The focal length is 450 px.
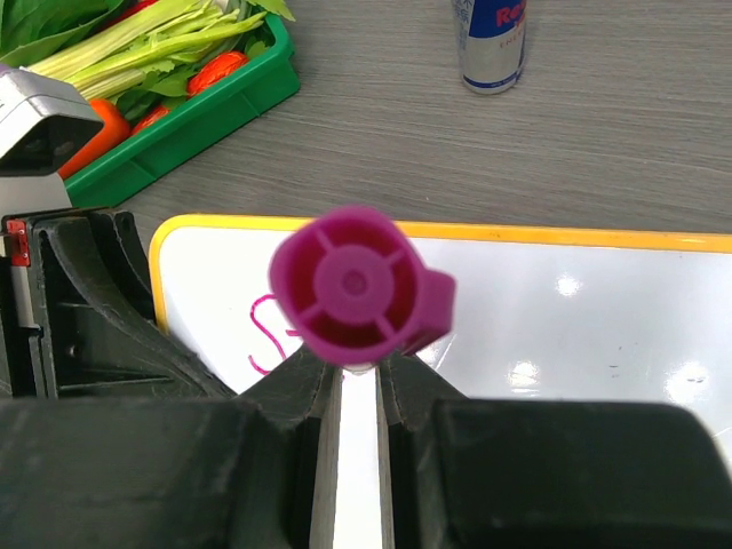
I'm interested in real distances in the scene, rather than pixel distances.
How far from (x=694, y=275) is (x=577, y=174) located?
0.21m

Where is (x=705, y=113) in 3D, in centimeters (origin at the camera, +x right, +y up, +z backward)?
(24.7, 11.7, -32.5)

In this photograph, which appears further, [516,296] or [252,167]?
[252,167]

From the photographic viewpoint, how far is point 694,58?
33.8 cm

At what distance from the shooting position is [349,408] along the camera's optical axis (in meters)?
0.20

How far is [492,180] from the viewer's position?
0.36 meters

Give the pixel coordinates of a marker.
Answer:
(355, 286)

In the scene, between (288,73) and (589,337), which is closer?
(589,337)

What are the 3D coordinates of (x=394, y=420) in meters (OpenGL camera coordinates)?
(0.004, -0.022, -0.068)

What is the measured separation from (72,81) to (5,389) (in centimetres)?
32.4

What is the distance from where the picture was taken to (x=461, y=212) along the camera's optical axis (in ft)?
1.17

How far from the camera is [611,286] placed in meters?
0.16

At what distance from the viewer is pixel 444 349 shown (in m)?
0.18

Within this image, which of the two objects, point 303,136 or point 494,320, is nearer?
point 494,320

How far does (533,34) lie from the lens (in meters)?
0.39

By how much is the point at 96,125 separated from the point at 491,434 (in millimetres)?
242

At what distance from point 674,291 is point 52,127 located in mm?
254

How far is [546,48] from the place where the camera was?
0.38 m
